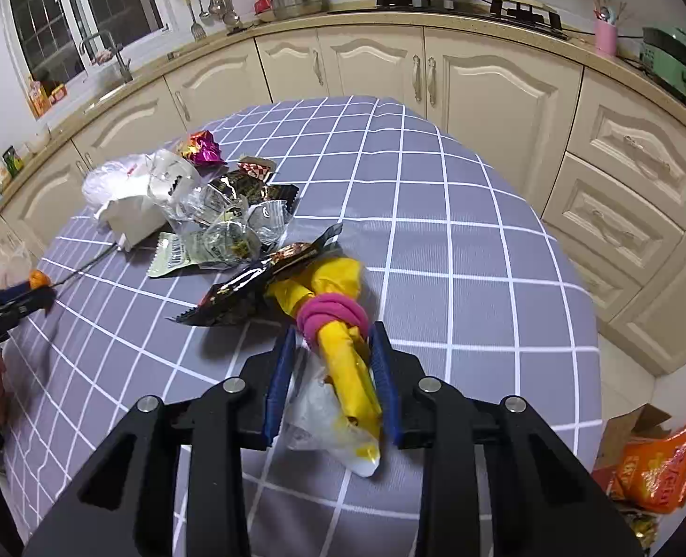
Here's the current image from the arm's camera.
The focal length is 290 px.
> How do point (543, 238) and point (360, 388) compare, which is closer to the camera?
point (360, 388)
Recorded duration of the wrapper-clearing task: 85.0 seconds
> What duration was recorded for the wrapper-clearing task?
The recorded duration of the wrapper-clearing task was 85.0 seconds.
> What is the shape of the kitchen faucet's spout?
Curved arch
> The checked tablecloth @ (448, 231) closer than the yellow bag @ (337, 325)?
no
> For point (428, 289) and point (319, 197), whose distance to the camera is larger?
point (319, 197)
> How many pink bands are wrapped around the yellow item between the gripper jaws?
One band
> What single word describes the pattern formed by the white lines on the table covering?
Grid
